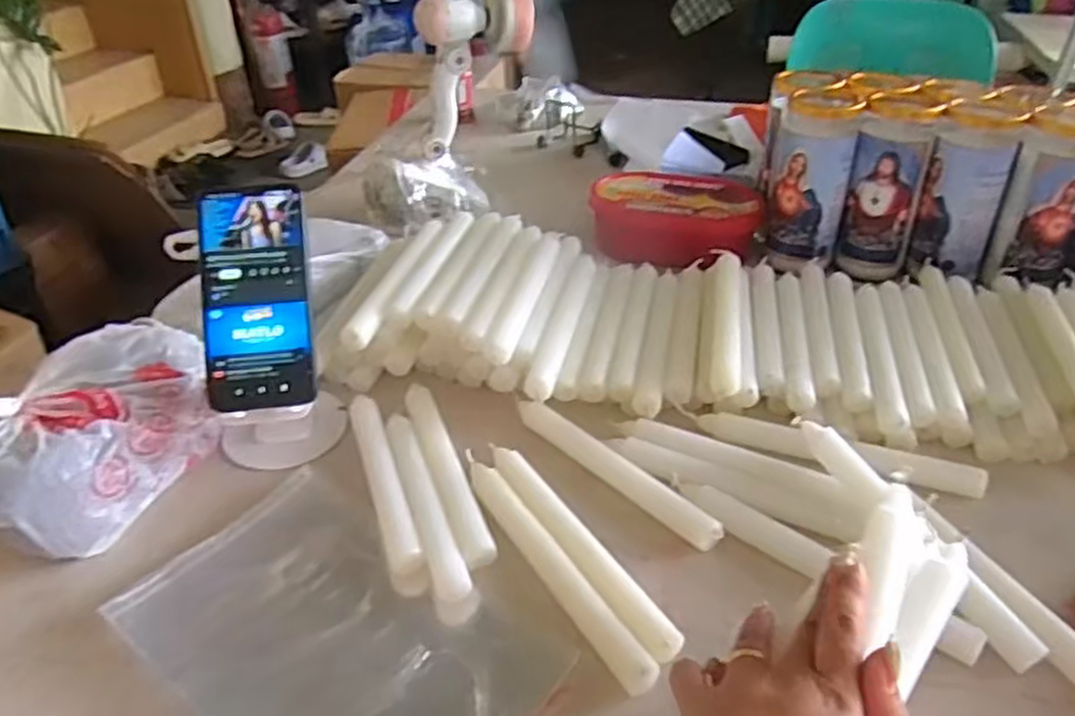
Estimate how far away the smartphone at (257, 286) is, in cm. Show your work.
Edge pixels: (247, 187), (263, 412)
True size across the view ≈ 16.1 cm
Size in the image = √((263 − 247)² + (412 − 187)²) = 226 px
Focal length ≈ 770 px
Depth = focal length × true size / size in the image = 770 × 16.1 / 226 = 54.9 cm
